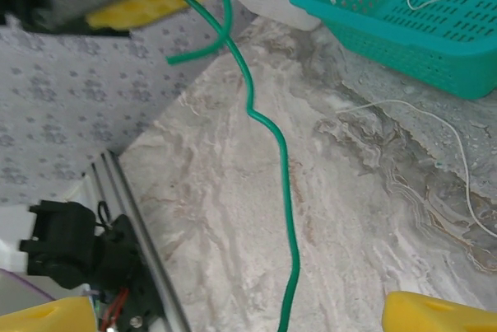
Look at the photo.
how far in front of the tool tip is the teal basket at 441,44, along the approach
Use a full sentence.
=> Along the tool axis, the teal basket at 441,44 sits beyond the tool tip by 19.3 centimetres.
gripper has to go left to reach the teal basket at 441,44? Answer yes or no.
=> no
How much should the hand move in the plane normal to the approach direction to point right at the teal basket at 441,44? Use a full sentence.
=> Aligning the claw with the teal basket at 441,44 in the end effector's frame takes 15.6 centimetres to the right and 6.8 centimetres up.
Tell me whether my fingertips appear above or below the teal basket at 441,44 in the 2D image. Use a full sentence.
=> The fingertips appear below the teal basket at 441,44 in the 2D image.
